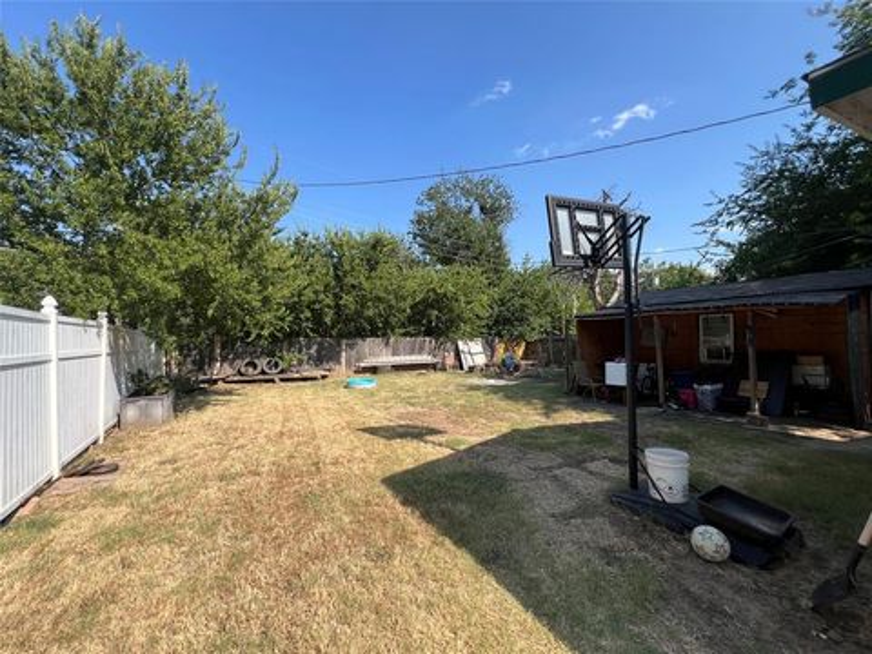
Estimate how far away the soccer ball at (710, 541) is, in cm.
328.3
